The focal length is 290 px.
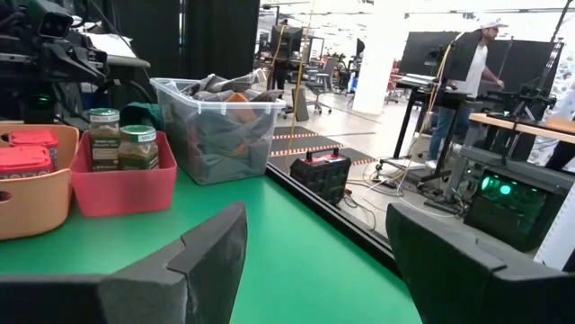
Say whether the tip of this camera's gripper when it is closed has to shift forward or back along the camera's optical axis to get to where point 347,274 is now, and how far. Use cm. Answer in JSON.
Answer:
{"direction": "forward", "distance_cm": 23.8}

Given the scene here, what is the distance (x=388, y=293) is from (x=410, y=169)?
3859mm

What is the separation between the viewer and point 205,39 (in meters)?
2.474

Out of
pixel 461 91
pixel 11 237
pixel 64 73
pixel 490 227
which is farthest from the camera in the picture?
pixel 461 91

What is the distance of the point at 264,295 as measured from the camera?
0.297 metres

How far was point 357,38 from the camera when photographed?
15.783ft

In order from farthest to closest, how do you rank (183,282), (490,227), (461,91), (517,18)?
1. (517,18)
2. (461,91)
3. (490,227)
4. (183,282)

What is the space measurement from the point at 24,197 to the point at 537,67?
12.747ft

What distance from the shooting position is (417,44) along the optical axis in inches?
115.28

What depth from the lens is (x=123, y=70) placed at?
105.2 cm

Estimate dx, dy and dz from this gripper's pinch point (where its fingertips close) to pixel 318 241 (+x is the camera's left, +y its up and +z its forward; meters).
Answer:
(-0.029, -0.087, 0.292)

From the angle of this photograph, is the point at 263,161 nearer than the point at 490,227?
Yes

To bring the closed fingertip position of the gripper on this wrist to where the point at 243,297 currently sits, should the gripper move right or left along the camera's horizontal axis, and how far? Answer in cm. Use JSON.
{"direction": "left", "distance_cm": 5.7}

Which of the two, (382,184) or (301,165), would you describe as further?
(382,184)

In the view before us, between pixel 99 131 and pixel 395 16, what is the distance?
4888 millimetres

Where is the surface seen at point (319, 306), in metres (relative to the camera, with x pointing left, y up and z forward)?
(-0.030, -0.144, 0.295)

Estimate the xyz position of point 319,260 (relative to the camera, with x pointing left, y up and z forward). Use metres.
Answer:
(-0.037, -0.120, 0.364)

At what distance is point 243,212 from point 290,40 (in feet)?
14.589

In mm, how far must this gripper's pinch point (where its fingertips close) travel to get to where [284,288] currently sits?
232

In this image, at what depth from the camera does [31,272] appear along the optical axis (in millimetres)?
291

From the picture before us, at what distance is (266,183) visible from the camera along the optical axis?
22.48 inches

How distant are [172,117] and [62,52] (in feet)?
0.621

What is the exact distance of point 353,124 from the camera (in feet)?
16.542

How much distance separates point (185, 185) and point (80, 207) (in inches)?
6.51

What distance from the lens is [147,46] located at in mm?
2257

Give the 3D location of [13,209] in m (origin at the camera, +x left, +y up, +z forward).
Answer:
(0.298, -0.048, 0.312)

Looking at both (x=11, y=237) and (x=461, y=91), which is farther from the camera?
(x=461, y=91)
